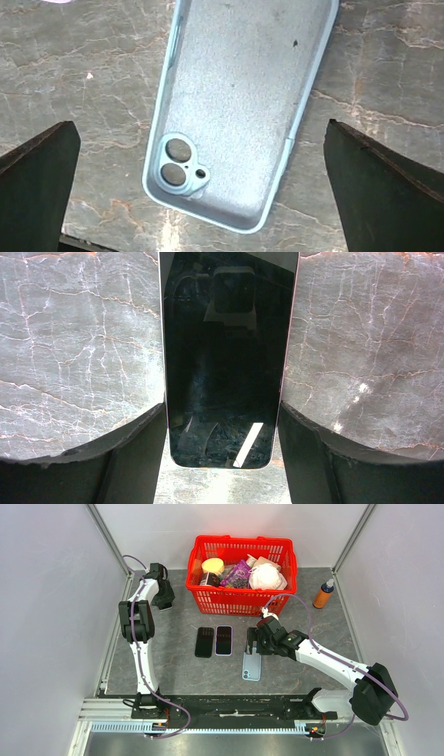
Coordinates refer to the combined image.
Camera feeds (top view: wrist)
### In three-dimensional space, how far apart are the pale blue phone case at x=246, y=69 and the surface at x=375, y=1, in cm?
Close to 7.1 centimeters.

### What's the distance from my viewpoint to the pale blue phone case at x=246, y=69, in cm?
Somewhere near 23.1 centimeters.

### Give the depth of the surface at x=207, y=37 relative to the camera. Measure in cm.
22.7 centimeters or so.

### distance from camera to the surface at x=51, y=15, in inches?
Its depth is about 9.8 inches.

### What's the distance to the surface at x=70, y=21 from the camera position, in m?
The depth is 0.246 meters.

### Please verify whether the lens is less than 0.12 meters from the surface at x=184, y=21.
No.

